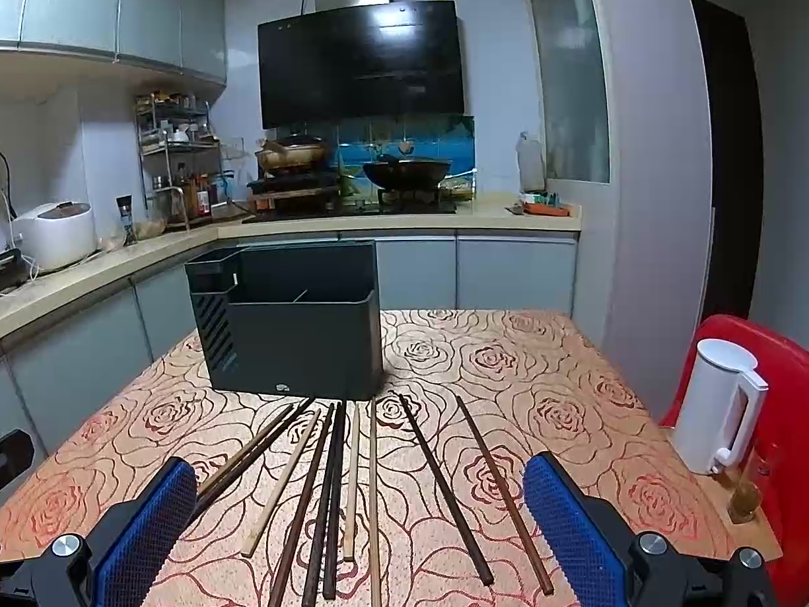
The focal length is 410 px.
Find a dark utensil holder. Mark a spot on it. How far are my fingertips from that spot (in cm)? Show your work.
Where the fingertips would meet: at (363, 459), depth: about 12.9 cm
Dark utensil holder: at (288, 318), depth: about 42.0 cm
Forward = object depth - fingertip depth = 42.0 - 12.9 = 29.1 cm
Right of the fingertips: about -7.6 cm
Down from the fingertips: about -6.7 cm
Distance = sqrt(forward^2 + right^2 + down^2) = sqrt(29.1^2 + (-7.6)^2 + (-6.7)^2) = 30.8 cm
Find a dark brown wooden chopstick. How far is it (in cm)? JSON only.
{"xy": [438, 475], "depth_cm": 32.2}
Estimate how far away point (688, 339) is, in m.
0.858
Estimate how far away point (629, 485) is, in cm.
27.7
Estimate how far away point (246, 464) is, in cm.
35.0
